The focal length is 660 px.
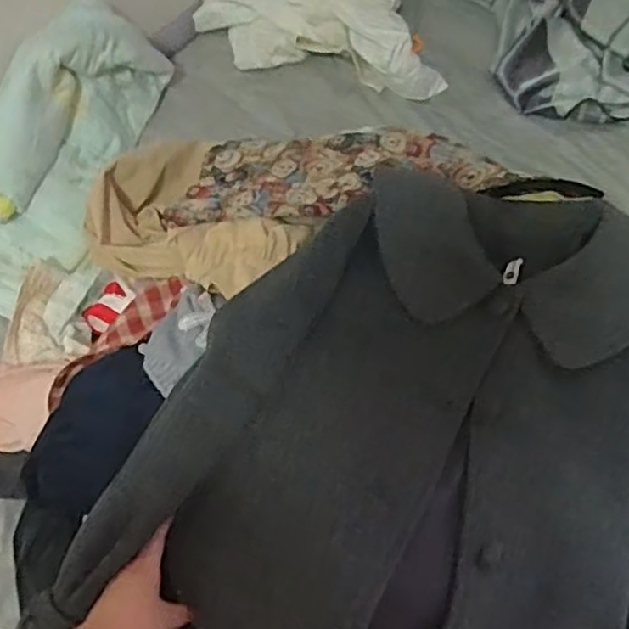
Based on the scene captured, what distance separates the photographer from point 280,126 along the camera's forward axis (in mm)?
1113

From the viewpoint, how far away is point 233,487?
57.6 cm

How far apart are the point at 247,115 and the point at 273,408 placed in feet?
2.273

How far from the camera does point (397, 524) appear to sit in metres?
0.539

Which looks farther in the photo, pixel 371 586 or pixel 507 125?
pixel 507 125

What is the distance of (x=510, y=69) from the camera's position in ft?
3.856

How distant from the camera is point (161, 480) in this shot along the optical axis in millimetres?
568

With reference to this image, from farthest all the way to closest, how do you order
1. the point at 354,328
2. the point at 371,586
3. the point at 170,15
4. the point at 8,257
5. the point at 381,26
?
the point at 170,15, the point at 381,26, the point at 8,257, the point at 354,328, the point at 371,586

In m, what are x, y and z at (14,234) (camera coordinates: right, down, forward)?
(-0.443, -0.118, 0.969)

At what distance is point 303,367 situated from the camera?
0.605 metres

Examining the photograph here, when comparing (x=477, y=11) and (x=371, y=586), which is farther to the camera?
(x=477, y=11)

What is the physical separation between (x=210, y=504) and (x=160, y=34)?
3.076 feet

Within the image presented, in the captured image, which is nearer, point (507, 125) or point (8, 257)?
point (8, 257)

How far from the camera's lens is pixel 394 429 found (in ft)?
1.899

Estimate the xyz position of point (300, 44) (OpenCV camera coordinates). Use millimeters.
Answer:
(-24, -480, 1162)

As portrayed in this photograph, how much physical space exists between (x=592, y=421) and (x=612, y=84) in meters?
0.794

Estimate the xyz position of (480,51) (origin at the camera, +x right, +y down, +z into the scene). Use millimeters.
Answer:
(303, -481, 1197)

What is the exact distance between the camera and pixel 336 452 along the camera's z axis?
0.570 meters

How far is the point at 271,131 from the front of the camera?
1102 mm

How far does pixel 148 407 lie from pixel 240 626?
21.6 centimetres

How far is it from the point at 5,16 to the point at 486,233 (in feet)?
2.688

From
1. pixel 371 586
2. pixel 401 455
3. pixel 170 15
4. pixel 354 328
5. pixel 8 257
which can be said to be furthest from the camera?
pixel 170 15

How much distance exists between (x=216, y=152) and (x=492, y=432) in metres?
0.525
